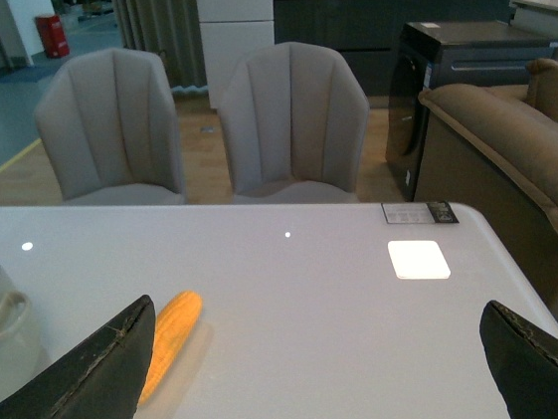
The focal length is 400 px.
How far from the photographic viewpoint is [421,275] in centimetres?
63.4

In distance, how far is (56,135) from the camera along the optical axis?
4.237 feet

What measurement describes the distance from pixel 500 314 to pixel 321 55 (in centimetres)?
123.9

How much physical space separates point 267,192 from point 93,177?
623 mm

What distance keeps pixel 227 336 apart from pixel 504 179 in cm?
102.1

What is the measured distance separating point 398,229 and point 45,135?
1.139 m

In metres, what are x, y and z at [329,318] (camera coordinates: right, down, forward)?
(0.072, 0.155, 0.555)

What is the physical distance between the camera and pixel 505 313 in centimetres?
9.1

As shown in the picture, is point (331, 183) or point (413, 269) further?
point (331, 183)

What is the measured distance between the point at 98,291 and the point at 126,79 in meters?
0.879

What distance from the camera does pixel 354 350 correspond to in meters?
0.507

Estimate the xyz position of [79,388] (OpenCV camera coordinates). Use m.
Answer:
(-0.035, 0.031, 0.068)

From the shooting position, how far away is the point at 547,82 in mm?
1433

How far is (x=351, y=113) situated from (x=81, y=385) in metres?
1.210

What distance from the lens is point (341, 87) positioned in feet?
3.957

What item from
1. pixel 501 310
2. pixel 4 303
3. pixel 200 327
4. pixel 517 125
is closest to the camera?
pixel 501 310

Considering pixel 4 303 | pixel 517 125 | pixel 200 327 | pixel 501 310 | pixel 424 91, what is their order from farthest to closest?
1. pixel 424 91
2. pixel 517 125
3. pixel 200 327
4. pixel 4 303
5. pixel 501 310

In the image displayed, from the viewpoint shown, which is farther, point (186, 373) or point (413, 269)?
point (413, 269)

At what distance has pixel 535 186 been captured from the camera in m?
1.021

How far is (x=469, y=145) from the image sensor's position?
1.380 metres

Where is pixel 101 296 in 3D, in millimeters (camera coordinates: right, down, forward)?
(-269, 132, 600)

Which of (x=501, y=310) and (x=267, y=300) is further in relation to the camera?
(x=267, y=300)

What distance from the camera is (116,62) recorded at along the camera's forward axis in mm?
1274
